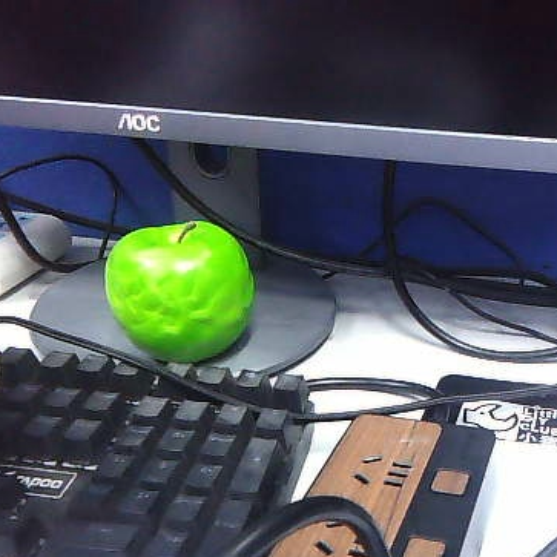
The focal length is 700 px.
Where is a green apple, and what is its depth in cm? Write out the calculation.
Position in the image: (180, 280)
Edge pixels: (107, 302), (253, 284)
Span in pixels = √((253 - 107)² + (302 - 284)²) = 147 px
Actual span ≈ 7.9 cm
Depth = focal length · actual span / span in pixels = 700 · 7.9 / 147 = 37.6 cm
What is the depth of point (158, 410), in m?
0.320
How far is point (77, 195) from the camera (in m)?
0.579
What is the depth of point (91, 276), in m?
0.503
